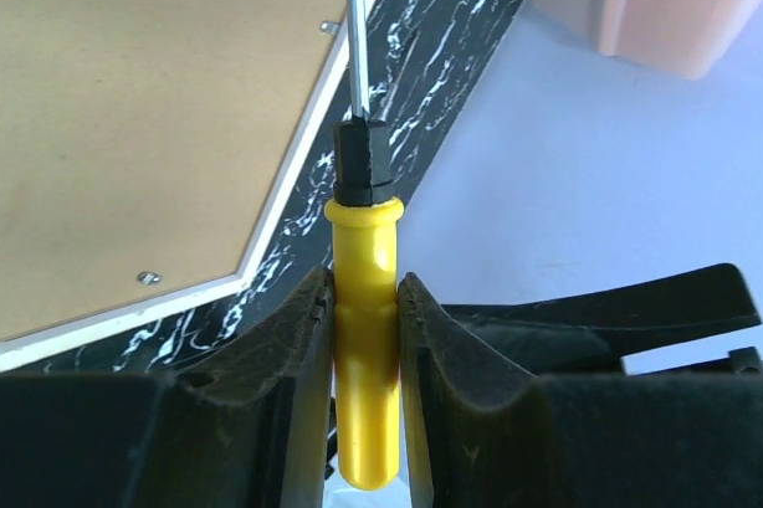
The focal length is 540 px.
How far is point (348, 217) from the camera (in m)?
0.124
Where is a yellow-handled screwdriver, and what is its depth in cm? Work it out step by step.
Location: (362, 210)
Opposite edges: (330, 200), (400, 201)
Apparent size = sqrt((400 - 330)^2 + (201 - 200)^2) = 70 px
Actual size: about 1.7 cm
Depth = focal length * actual size / apparent size = 540 * 1.7 / 70 = 13.1 cm
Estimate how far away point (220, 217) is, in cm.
38.8
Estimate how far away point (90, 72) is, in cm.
24.4
